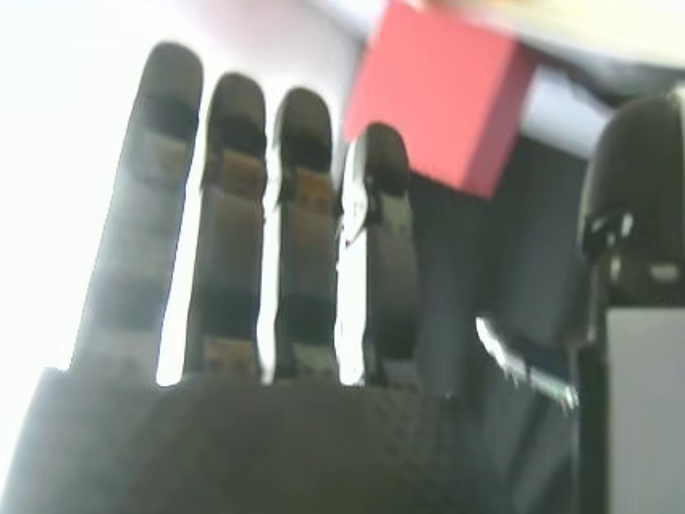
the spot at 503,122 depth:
46.2 centimeters
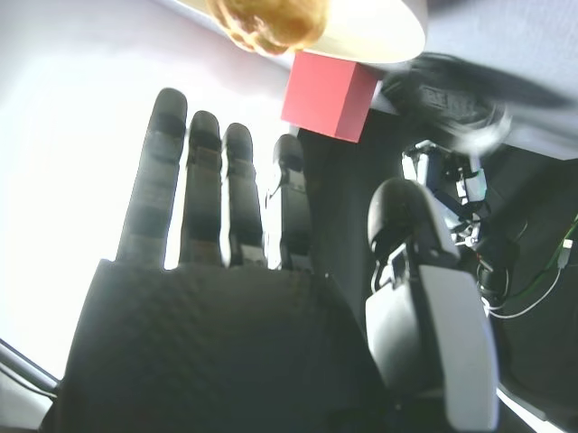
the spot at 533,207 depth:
89.7 centimeters
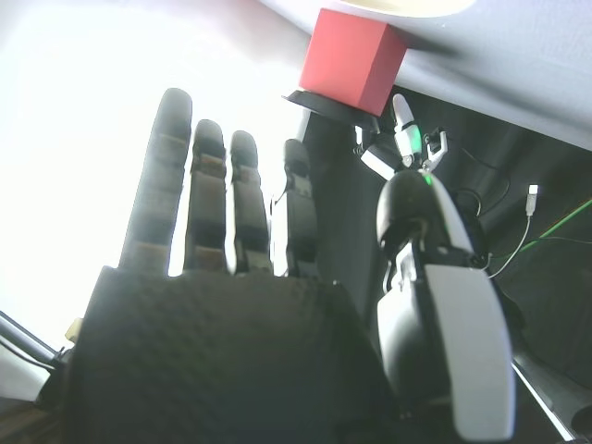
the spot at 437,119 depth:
102.4 centimeters
